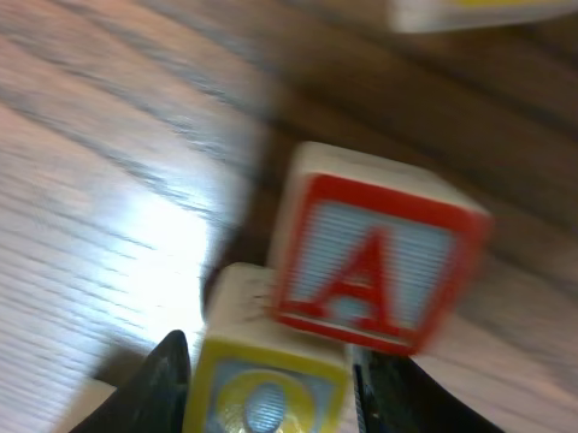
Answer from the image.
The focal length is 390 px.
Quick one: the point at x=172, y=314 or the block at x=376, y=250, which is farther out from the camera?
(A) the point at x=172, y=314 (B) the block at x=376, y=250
(A) the point at x=172, y=314
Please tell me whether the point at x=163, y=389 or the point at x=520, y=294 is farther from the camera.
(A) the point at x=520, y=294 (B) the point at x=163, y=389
(A) the point at x=520, y=294
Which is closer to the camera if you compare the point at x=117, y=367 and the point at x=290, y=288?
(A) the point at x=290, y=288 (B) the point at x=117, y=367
(A) the point at x=290, y=288
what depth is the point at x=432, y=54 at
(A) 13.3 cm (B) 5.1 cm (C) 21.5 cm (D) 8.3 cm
(D) 8.3 cm
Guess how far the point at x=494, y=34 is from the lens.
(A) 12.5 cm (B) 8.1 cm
(B) 8.1 cm
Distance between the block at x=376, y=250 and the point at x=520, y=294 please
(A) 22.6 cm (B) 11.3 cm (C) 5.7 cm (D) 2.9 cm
(C) 5.7 cm
